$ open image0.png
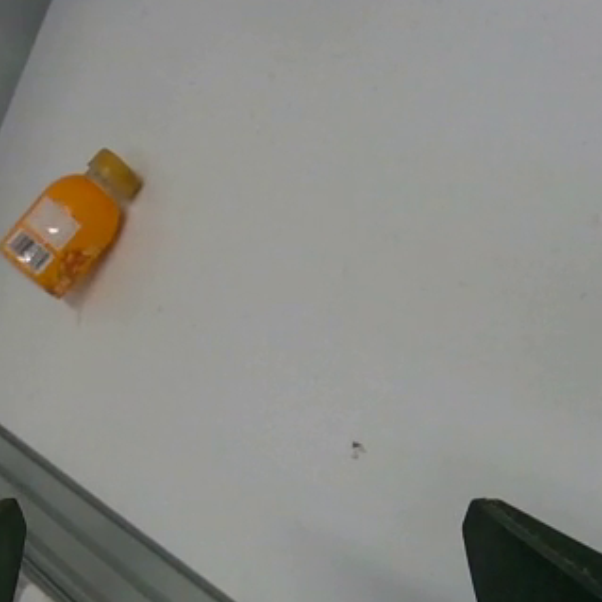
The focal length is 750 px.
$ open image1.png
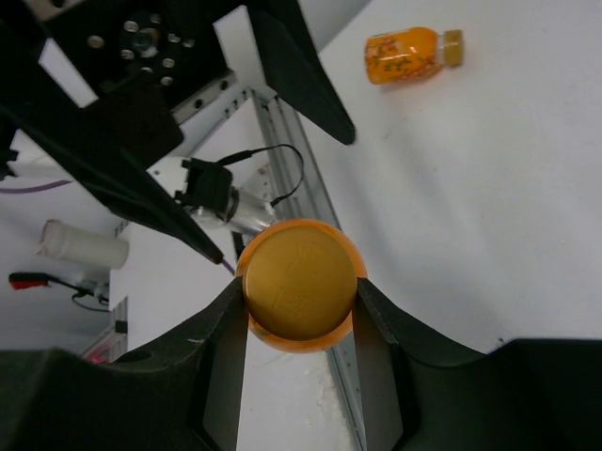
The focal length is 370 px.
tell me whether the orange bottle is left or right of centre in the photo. Right
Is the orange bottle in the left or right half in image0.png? Left
